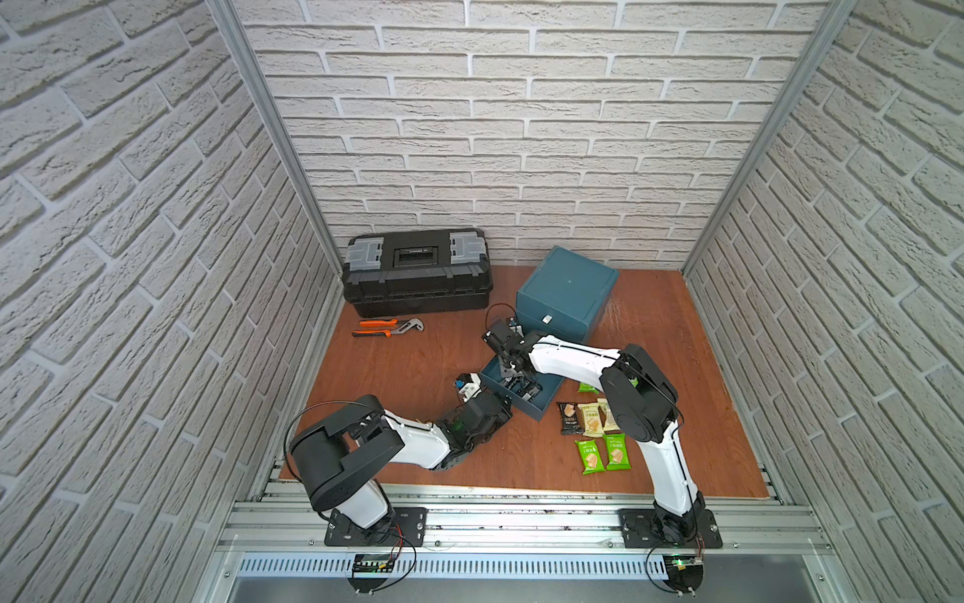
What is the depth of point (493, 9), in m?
0.717
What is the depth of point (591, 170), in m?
0.996
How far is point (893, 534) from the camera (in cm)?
61.8
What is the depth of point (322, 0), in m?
0.713
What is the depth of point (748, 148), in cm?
93.0
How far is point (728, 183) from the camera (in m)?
1.011
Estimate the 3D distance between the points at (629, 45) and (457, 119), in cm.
40.7
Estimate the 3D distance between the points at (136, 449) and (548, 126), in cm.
101.6
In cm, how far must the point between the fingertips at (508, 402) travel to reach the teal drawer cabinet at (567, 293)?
30.6
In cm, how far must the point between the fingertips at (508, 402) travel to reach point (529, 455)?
12.9
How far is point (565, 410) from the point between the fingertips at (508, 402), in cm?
14.3
